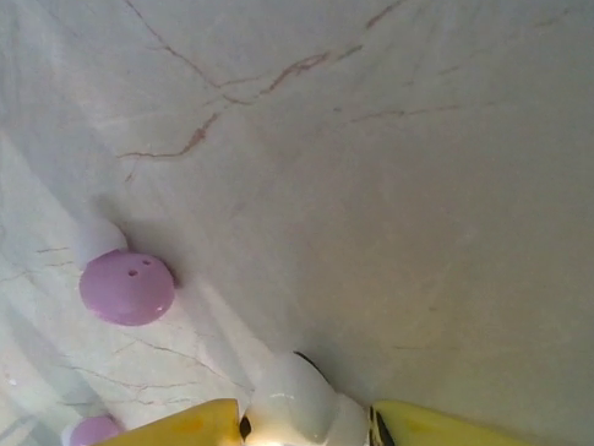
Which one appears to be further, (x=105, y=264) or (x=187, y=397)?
(x=187, y=397)

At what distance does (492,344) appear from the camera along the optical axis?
7.2 cm

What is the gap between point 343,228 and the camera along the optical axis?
0.254 feet

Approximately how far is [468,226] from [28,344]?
15.7cm

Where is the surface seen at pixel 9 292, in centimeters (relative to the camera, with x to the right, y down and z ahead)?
(-9.3, 2.2, 15.4)

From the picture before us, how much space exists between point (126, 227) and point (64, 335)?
6.2 cm

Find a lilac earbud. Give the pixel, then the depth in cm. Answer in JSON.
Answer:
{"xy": [126, 287], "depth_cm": 9.5}

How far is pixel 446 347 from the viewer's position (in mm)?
76

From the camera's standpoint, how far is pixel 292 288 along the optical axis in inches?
3.49

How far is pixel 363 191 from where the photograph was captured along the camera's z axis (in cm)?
7.3

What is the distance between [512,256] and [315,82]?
37 mm

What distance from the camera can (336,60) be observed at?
0.219ft

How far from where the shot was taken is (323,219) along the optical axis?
79 mm

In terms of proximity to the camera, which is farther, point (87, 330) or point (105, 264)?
point (87, 330)

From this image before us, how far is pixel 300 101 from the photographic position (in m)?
0.07

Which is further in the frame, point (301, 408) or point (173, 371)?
point (173, 371)

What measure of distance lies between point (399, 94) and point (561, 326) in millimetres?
39

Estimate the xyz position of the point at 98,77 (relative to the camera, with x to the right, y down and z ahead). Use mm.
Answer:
(-38, -27, 92)
